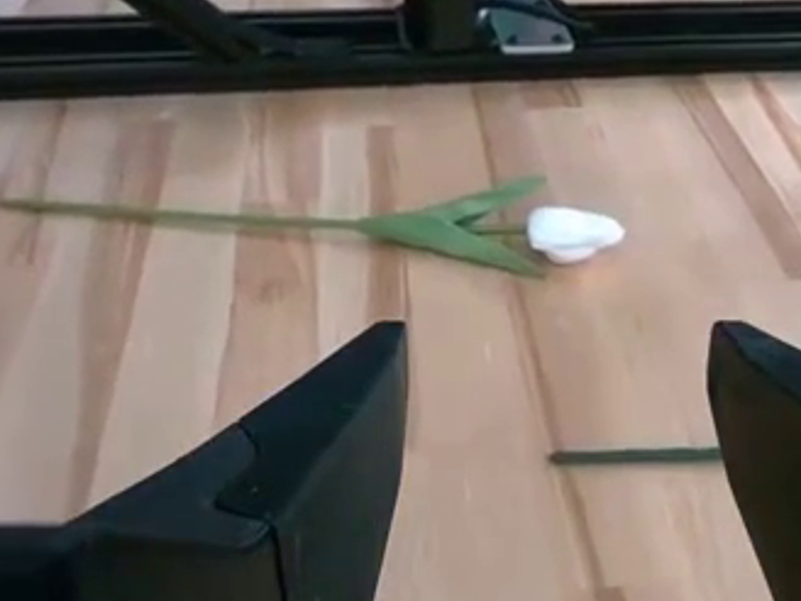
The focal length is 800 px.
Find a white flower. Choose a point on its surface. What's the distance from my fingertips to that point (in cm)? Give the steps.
Where the fingertips would meet: at (580, 361), depth ≈ 10.9 cm
White flower: at (570, 233), depth ≈ 39.9 cm
Forward = object depth − fingertip depth = 39.9 − 10.9 = 29.0 cm
Right of the fingertips ≈ 2.3 cm
Down from the fingertips ≈ -1.5 cm
Distance = √(forward² + right² + down²) = √(29.0² + 2.3² + (-1.5)²) = 29.1 cm
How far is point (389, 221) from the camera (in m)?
0.42
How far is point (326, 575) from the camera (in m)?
0.07
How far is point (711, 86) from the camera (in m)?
0.56
